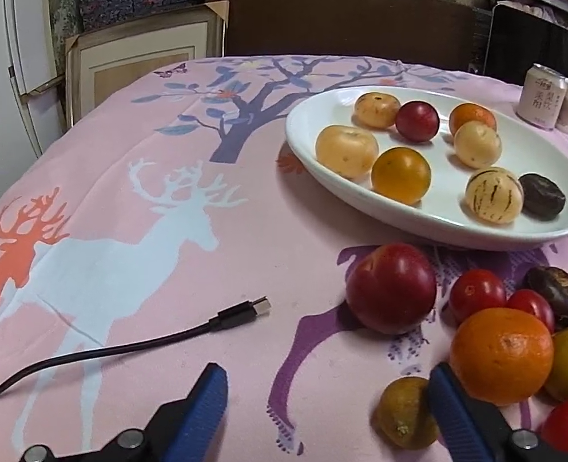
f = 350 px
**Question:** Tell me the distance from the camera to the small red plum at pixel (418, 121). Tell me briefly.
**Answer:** 27.9 cm or so.

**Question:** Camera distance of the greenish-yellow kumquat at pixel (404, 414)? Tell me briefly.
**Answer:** 10.8 cm or so.

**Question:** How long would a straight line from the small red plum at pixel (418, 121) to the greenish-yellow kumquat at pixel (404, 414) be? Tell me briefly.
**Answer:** Just about 24.7 cm.

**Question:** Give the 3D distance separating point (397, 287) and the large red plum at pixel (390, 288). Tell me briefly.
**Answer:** Roughly 0.3 cm in a straight line.

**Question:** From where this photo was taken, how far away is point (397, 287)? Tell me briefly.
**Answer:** 13.8 cm or so.

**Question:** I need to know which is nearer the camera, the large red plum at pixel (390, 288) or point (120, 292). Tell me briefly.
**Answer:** That would be the large red plum at pixel (390, 288).

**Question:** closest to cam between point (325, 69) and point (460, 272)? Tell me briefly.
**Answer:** Closer: point (460, 272)

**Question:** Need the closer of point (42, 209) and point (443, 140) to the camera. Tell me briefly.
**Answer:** It's point (42, 209).

